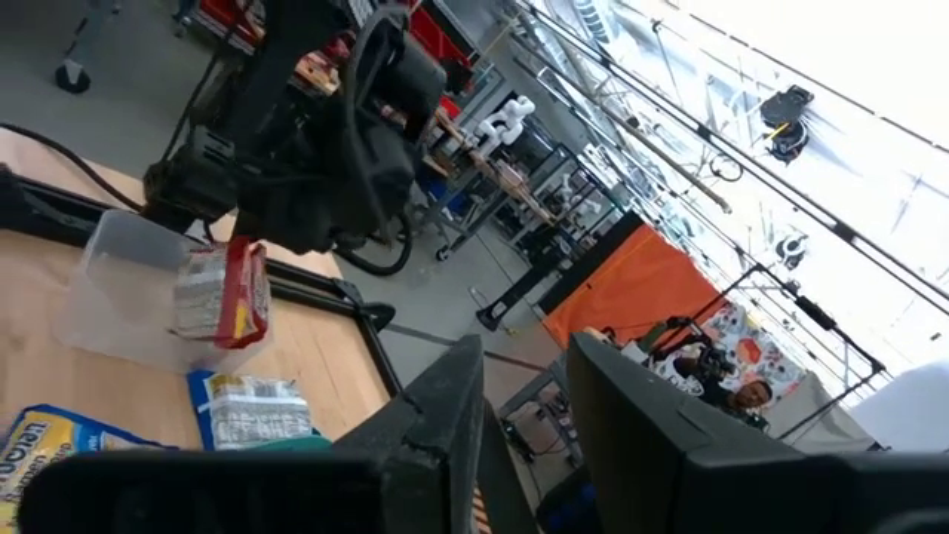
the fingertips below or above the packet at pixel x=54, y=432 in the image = above
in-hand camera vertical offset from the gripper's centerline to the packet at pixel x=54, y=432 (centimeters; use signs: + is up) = -19.6
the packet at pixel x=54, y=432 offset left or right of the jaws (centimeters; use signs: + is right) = -34.4
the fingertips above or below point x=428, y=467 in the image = above
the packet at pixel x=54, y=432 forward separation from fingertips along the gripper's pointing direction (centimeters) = 20.8
